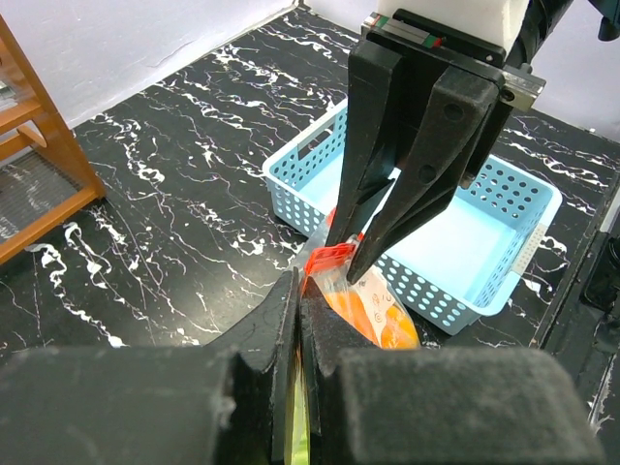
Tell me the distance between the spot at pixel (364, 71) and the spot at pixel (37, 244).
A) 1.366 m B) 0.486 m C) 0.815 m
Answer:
B
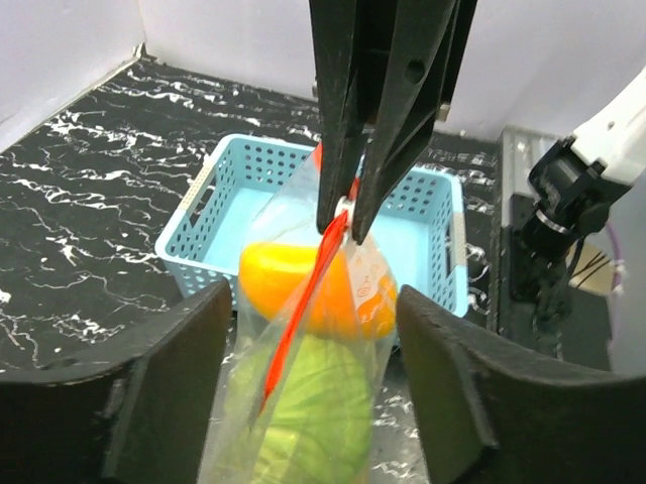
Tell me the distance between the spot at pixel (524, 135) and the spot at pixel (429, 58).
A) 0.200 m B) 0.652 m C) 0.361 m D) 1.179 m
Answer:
B
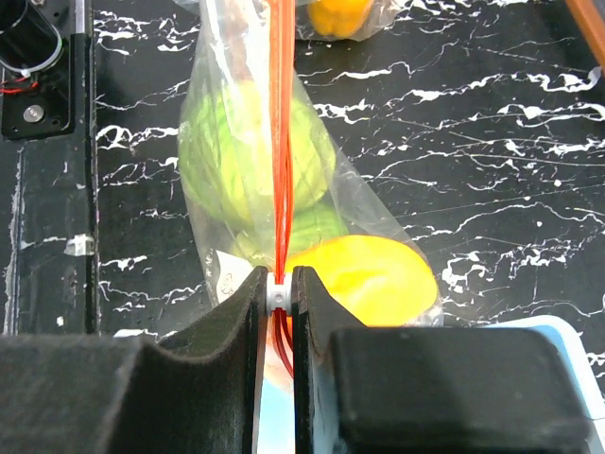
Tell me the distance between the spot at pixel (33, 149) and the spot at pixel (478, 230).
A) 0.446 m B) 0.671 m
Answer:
A
